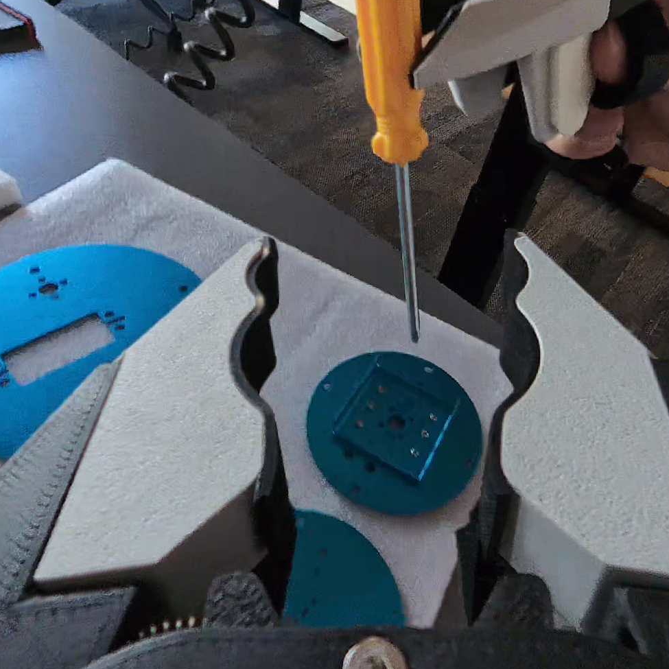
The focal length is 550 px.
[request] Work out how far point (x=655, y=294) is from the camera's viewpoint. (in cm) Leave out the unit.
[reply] 138.6
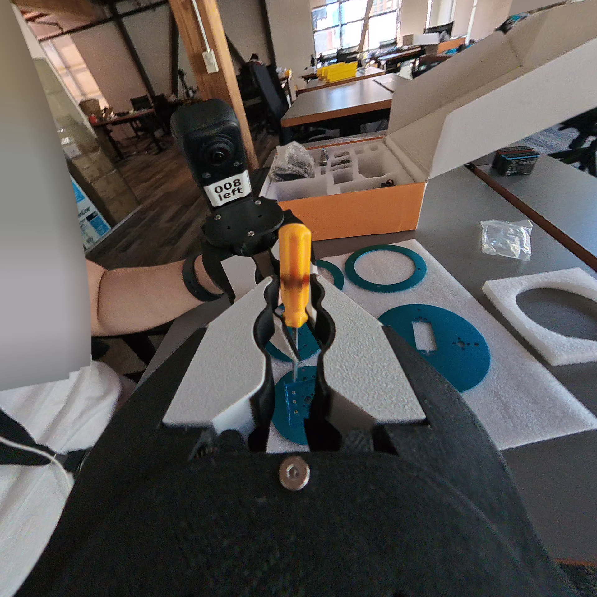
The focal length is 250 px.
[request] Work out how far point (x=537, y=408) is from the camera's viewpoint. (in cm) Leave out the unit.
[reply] 22.0
